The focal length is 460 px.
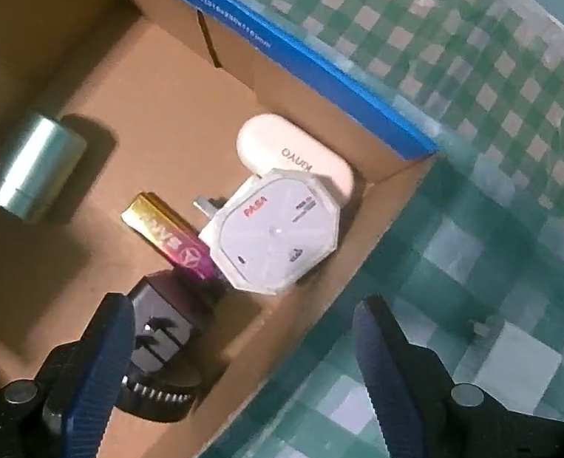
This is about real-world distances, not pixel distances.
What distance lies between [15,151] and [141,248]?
0.10m

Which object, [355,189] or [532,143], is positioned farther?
[532,143]

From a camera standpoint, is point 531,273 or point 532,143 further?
point 532,143

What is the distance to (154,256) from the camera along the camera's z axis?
0.27 meters

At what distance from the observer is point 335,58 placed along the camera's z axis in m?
0.28

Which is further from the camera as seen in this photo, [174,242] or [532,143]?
[532,143]

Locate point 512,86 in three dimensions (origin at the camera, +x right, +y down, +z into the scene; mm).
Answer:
(360, -209, 614)

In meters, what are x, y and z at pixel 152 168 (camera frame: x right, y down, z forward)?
(-0.081, -0.037, 0.276)

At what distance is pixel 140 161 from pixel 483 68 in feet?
1.81

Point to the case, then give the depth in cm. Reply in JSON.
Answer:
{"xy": [295, 156], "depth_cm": 25.2}

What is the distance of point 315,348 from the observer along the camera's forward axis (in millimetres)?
277

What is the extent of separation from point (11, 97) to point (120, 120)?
7.8 centimetres

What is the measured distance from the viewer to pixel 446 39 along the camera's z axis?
0.61 meters

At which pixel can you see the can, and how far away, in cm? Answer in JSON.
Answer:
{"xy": [36, 168], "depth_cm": 23.5}

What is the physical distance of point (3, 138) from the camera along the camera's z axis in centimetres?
27.1

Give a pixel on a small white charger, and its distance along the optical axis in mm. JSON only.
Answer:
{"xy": [517, 363], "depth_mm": 251}

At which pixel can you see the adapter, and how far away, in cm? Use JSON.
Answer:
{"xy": [276, 234], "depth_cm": 22.8}

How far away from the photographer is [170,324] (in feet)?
0.69

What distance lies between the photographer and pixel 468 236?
0.921ft

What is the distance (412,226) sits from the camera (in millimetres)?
281

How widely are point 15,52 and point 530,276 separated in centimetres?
36.4
